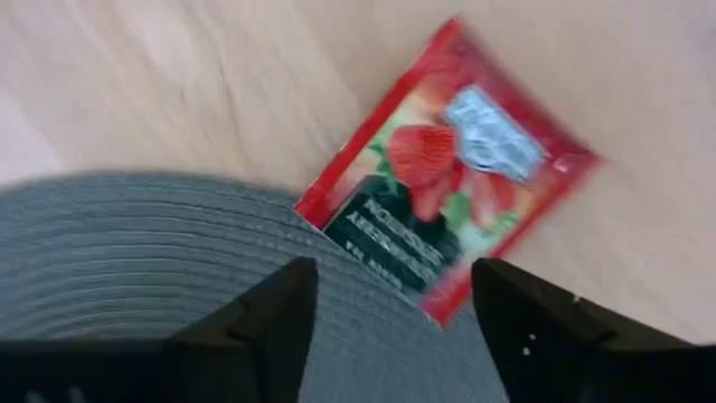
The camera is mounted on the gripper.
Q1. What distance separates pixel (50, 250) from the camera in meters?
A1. 0.123

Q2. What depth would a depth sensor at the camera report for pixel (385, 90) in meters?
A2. 0.106

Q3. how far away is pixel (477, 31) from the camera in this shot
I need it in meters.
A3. 0.100

